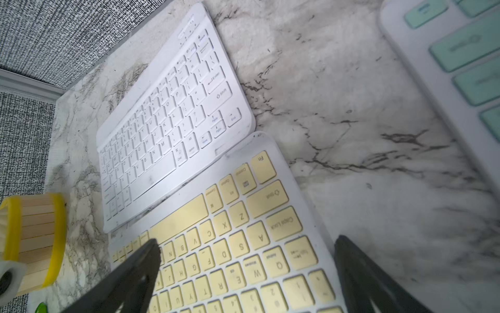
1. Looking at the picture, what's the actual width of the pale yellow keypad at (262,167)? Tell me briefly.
Looks like 1.4 centimetres.
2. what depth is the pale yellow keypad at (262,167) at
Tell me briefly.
Close to 12.6 centimetres.
